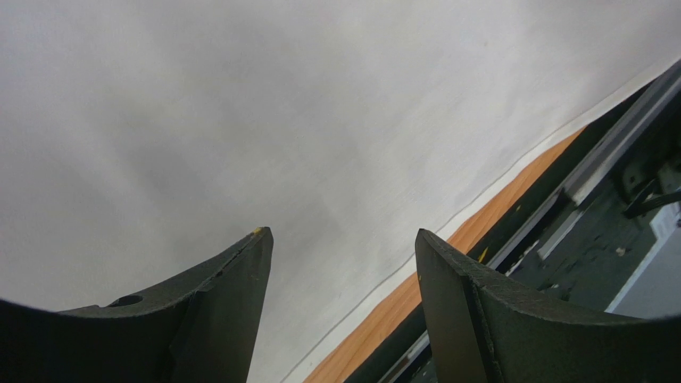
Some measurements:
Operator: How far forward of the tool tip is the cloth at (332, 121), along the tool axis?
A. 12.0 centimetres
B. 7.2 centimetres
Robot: B
